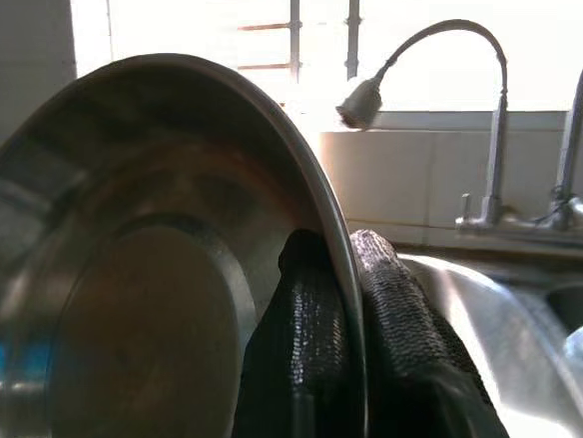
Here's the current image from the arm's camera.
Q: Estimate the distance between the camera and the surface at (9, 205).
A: 16.1 cm
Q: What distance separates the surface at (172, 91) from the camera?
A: 12.3 cm
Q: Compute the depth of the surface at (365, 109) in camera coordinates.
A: 42.9 cm
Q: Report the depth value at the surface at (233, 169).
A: 13.8 cm
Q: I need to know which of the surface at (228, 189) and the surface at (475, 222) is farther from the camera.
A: the surface at (475, 222)
